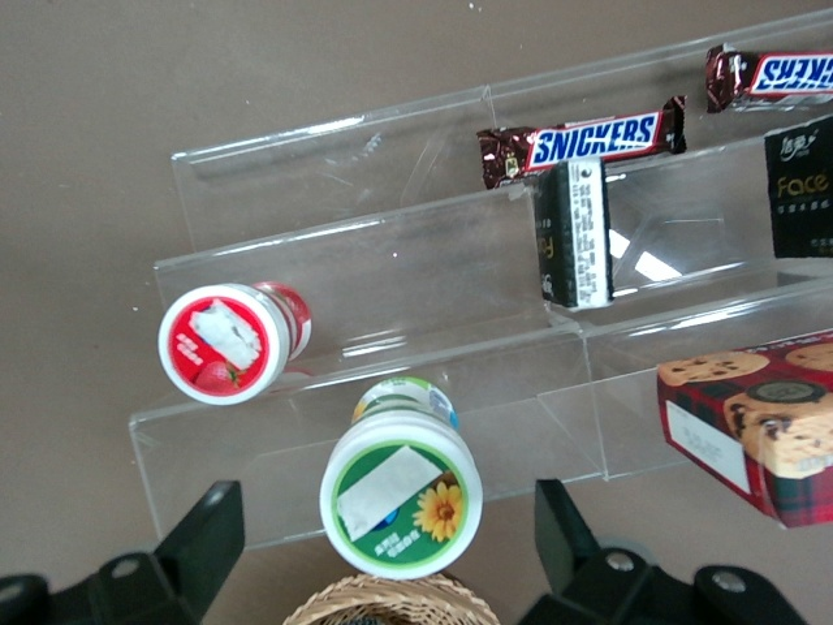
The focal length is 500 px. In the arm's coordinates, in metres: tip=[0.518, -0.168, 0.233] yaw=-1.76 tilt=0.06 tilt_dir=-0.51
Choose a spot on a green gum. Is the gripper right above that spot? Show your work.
Green gum: at (400, 492)
Going straight down, the gripper lands at: (392, 471)
Offset right in the image: about 0.002 m
Offset up in the image: about -0.007 m
Image right, in the arm's axes = (cos(yaw), sin(yaw)) = (cos(-1.76), sin(-1.76)) = (-0.188, -0.982)
Image up, in the arm's axes = (-sin(yaw), cos(yaw)) = (0.982, -0.188)
Move = offset right * image right + offset up * image up = 0.002 * (-0.188, -0.982) + (-0.007) * (0.982, -0.188) = (-0.007, -0.001) m
New position = tip + move = (0.518, -0.168) + (-0.007, -0.001) = (0.511, -0.169) m
Length of the move = sqrt((-0.007)^2 + (-0.001)^2) = 0.007 m
Lined up (within 0.02 m)? 0.007 < 0.02, so yes
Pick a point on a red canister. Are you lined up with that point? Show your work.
Red canister: at (221, 343)
Going straight down, the gripper lands at: (392, 471)
Offset right in the image: about -0.077 m
Offset up in the image: about 0.037 m
Image right, in the arm's axes = (cos(yaw), sin(yaw)) = (cos(-1.76), sin(-1.76)) = (-0.188, -0.982)
Image up, in the arm's axes = (-sin(yaw), cos(yaw)) = (0.982, -0.188)
Move = offset right * image right + offset up * image up = -0.077 * (-0.188, -0.982) + 0.037 * (0.982, -0.188) = (0.051, 0.069) m
New position = tip + move = (0.518, -0.168) + (0.051, 0.069) = (0.569, -0.099) m
Length of the move = sqrt(0.051^2 + 0.069^2) = 0.086 m
Lined up (within 0.02 m)? 0.086 >= 0.02, so no
